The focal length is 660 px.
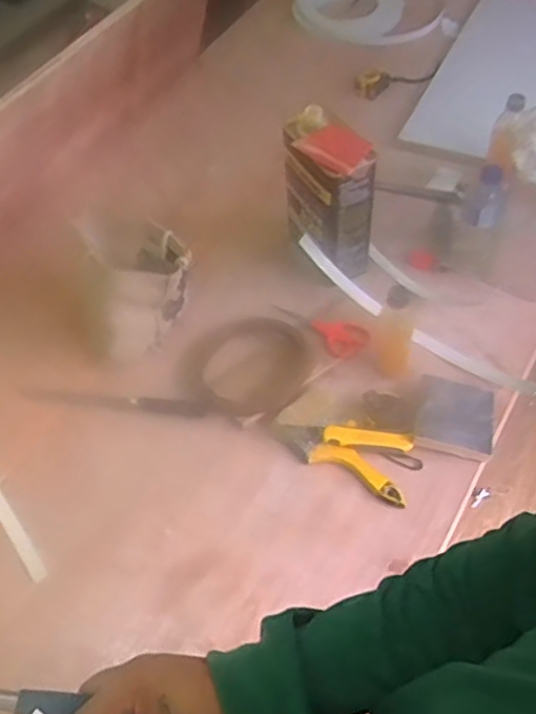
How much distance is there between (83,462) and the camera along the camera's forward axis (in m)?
1.006

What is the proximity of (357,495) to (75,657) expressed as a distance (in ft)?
1.404

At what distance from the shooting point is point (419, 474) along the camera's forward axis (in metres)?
0.946

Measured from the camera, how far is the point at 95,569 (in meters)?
0.914

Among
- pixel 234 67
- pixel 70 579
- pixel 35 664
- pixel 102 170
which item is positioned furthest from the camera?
pixel 234 67

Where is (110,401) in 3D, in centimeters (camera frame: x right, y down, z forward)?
(-25.0, 7.0, 105.4)

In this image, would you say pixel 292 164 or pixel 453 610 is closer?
pixel 453 610

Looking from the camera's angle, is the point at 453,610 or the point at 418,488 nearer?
the point at 453,610

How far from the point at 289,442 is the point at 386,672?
21.69 inches

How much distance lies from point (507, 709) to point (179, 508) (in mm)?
728

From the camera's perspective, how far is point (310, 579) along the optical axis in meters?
0.892

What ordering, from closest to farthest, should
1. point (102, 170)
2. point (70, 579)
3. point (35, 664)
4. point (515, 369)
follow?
point (35, 664) < point (70, 579) < point (515, 369) < point (102, 170)

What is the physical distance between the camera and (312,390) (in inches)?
40.44

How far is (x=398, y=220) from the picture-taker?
1213mm

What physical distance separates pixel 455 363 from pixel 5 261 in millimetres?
805

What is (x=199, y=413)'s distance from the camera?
102.3cm

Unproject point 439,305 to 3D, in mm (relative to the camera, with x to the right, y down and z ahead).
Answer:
(282, -84, 1098)

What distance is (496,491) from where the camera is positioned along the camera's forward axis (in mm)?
1514

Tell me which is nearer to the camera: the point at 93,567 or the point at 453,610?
the point at 453,610

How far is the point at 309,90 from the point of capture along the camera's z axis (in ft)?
4.896

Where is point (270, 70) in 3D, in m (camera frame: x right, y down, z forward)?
(0.006, -0.645, 1.514)

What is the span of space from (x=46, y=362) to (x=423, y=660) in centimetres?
79.4

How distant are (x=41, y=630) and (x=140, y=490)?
22.6cm
